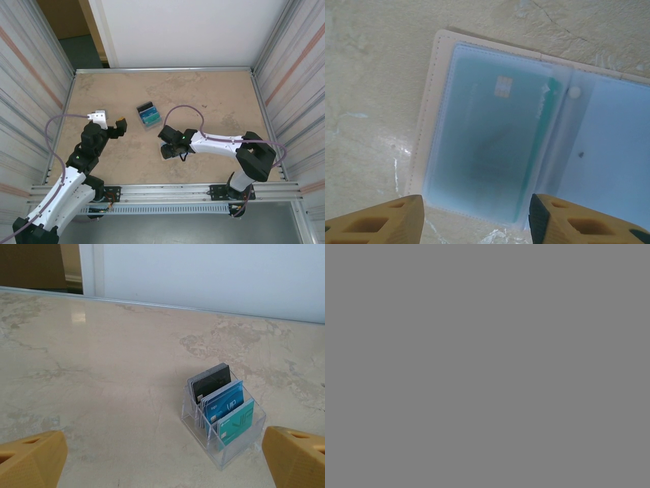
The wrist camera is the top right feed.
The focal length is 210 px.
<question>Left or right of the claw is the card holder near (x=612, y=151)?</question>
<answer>That's right.</answer>
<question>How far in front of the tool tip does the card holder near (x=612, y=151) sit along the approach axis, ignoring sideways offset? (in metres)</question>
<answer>Around 0.03 m to go.</answer>
